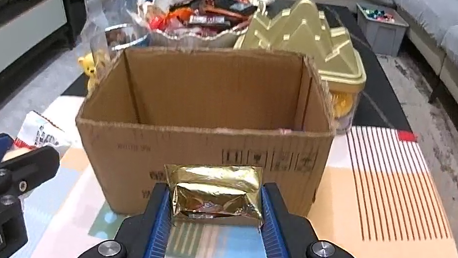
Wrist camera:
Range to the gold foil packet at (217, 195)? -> 0.113 metres
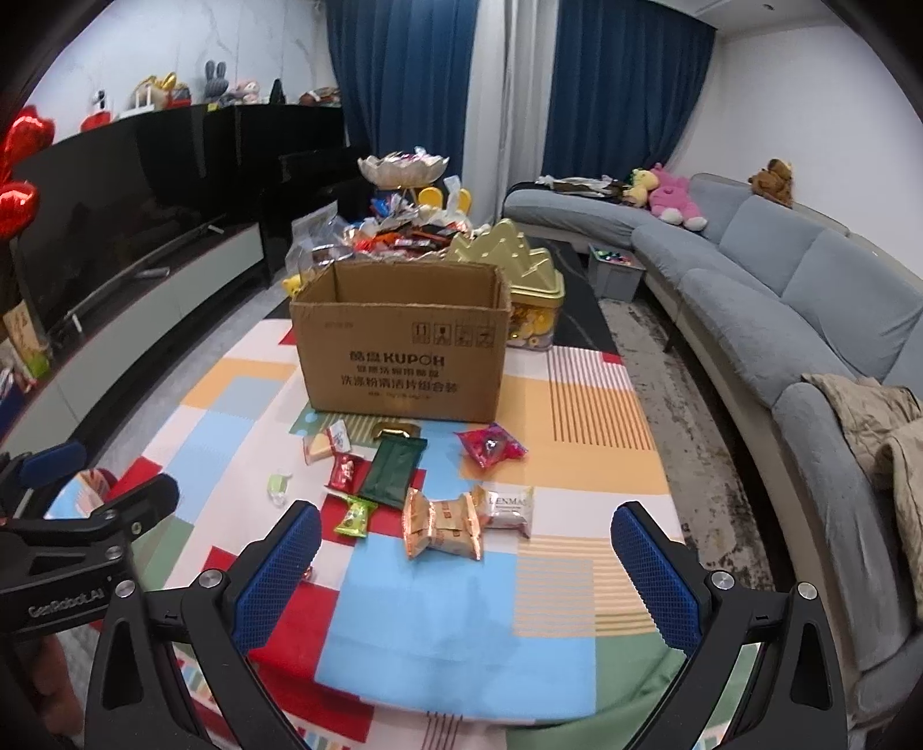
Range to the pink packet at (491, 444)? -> 0.365 metres
